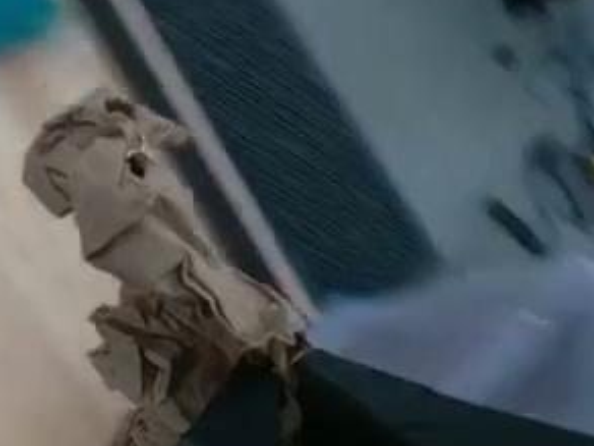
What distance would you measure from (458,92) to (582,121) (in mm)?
695

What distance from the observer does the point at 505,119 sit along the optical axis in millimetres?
2256

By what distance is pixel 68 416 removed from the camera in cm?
38.8

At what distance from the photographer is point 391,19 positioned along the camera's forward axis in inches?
79.06

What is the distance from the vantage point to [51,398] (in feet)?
1.26

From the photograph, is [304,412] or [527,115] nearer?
[304,412]

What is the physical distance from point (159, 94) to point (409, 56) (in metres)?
1.66

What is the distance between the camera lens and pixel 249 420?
7.7cm

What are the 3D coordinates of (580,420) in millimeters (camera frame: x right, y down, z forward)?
(128, 91, 314)

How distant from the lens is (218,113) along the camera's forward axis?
2.496ft

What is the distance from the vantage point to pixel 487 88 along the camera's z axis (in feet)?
7.31

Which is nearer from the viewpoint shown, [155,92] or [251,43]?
[155,92]

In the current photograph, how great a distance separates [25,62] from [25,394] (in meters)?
0.21

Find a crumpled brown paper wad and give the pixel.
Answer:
(149,300)

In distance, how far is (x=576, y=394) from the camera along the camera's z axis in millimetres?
312

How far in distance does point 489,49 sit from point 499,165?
15.77 inches

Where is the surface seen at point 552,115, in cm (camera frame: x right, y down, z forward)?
(87.3, -37.0, 244.7)

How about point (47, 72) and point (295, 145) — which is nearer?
point (47, 72)
